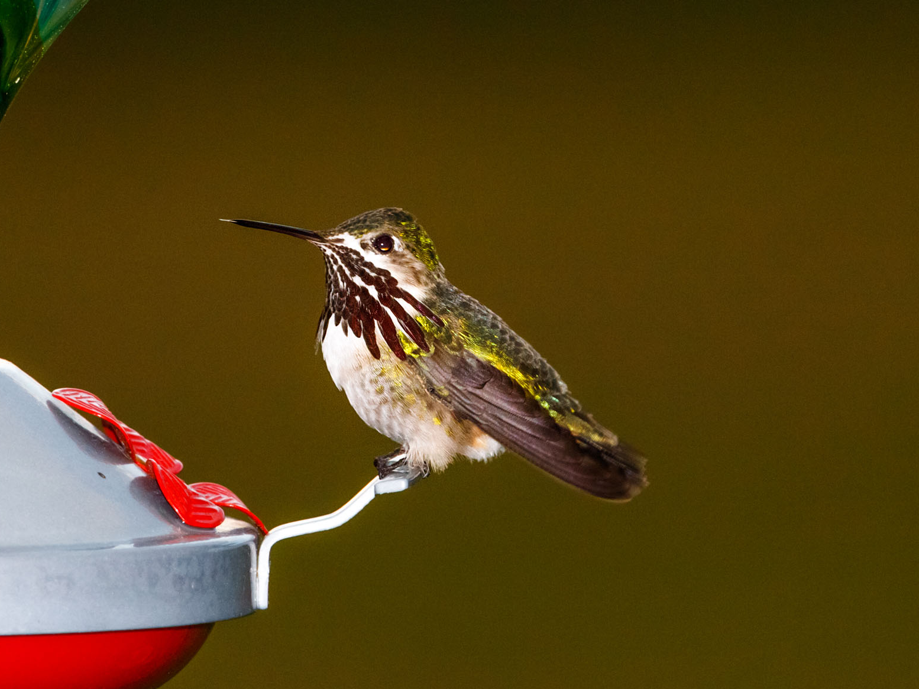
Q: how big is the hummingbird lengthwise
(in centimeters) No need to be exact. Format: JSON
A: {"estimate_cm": 8}
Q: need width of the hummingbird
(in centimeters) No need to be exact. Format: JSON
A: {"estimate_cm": 3}
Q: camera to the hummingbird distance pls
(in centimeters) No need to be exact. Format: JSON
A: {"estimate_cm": 32}
